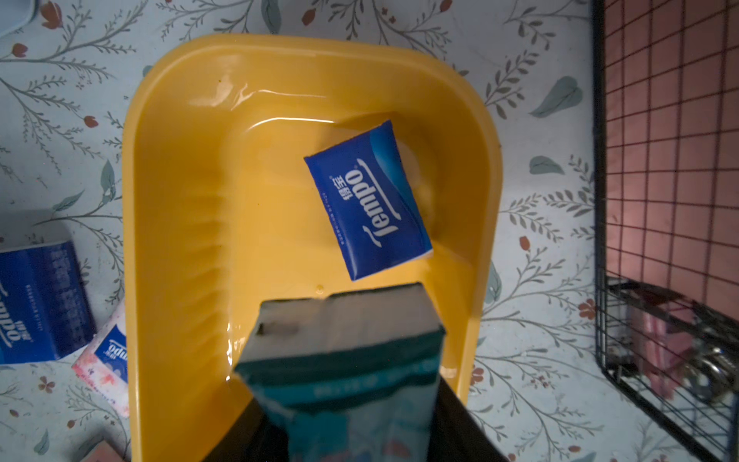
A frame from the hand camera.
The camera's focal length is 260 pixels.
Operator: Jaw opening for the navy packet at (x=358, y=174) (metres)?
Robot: 0.049 metres.
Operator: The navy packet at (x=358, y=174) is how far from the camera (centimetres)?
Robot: 14.3 centimetres.
